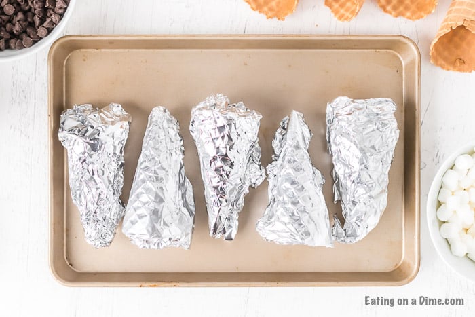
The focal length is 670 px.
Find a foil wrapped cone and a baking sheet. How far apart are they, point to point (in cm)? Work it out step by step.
Foil wrapped cone: at (226, 159), depth ≈ 70.4 cm
Baking sheet: at (274, 98), depth ≈ 74.0 cm
Difference in the image plane ≈ 8.5 cm
Depth difference = 74.0 - 70.4 = 3.6 cm
Total distance = √(difference in the image plane² + depth difference²) = √(8.5² + 3.6²) = 9.2 cm
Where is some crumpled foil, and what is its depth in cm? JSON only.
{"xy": [360, 161], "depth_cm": 70.3}
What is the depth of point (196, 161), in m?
0.740
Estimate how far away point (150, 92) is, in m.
0.739
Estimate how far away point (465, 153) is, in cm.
70.4
